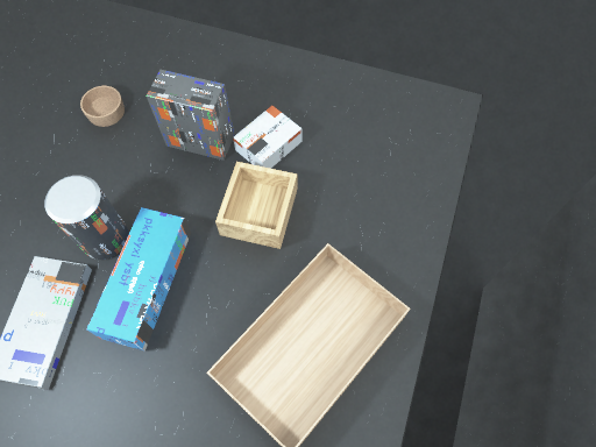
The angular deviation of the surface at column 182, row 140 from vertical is 0 degrees.
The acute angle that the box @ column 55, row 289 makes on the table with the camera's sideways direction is 80 degrees.
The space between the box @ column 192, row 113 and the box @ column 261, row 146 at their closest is 1 cm.
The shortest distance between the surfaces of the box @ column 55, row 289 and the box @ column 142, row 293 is 4 cm.
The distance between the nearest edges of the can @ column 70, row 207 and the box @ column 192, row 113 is 14 cm.
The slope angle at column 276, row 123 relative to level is 0 degrees.
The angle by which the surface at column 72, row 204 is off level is 0 degrees.
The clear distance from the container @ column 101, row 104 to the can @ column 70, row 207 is 16 cm.
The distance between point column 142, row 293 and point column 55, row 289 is 13 cm.
